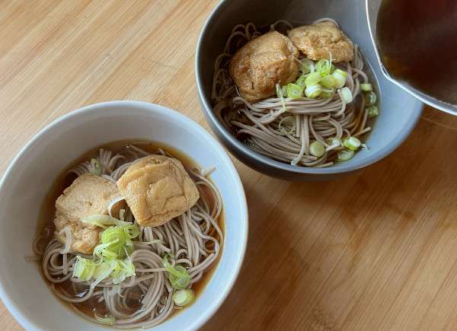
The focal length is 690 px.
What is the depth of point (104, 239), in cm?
46.8
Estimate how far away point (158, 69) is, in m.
0.550
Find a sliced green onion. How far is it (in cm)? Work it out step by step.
Pixel: (177, 275)
Edges: (163, 258), (186, 287)
Apparent span = sqrt((186 - 163)^2 + (287 - 258)^2) = 37 px
Physical span: about 2.6 cm
Distance = focal length * physical span / apparent span = 690 * 2.6 / 37 = 48.5 cm
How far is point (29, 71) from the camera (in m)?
0.544
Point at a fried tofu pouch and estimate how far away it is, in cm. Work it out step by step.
Pixel: (263, 65)
Edges: (238, 88), (291, 42)
Apparent span = sqrt((291 - 238)^2 + (88 - 42)^2) = 70 px
Physical span: about 5.4 cm
Distance = focal length * physical span / apparent span = 690 * 5.4 / 70 = 53.2 cm
